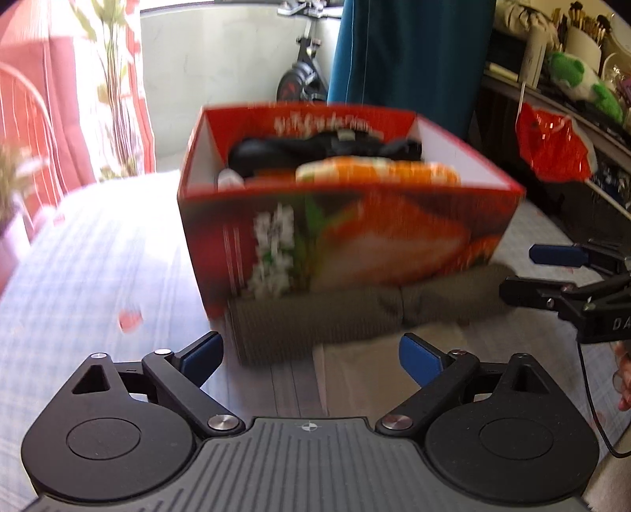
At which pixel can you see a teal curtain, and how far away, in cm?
(410, 51), 39.8 cm

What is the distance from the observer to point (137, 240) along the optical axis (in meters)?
0.32

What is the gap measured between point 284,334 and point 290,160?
0.524ft

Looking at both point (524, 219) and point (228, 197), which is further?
point (524, 219)

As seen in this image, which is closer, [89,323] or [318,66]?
[89,323]

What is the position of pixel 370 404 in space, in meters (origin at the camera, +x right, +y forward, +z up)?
(0.046, 0.206, -0.106)

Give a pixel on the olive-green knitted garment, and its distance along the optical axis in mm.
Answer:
(315, 319), 222 mm

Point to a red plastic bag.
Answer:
(552, 145)

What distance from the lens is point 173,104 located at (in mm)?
1520

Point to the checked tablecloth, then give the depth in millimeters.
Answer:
(98, 252), 297 millimeters

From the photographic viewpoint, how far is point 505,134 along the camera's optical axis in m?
0.61

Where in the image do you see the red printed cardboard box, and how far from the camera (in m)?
(347,236), 0.215 m

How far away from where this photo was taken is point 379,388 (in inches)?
8.54

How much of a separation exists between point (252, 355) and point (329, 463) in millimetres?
168

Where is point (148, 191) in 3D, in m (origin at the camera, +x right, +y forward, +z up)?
(-0.258, 0.410, 0.119)

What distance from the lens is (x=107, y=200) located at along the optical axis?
0.39 m

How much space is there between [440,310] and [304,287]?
0.415 ft

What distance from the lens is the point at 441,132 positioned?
1.104 ft

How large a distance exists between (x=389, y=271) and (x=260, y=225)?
0.409 ft

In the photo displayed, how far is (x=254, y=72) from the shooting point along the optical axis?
1.63 metres

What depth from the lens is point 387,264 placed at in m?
0.25
